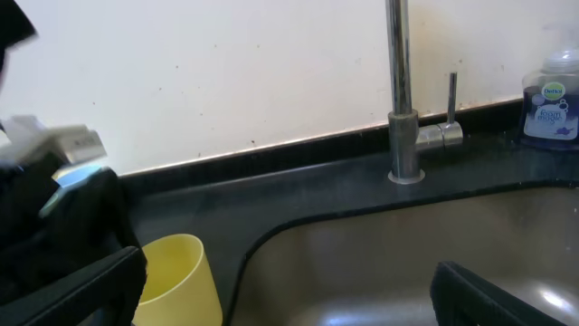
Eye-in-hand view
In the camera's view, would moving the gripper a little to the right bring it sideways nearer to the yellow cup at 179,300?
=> no
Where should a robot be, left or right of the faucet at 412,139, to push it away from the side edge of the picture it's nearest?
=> right
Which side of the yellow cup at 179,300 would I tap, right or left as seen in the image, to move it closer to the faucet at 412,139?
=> left
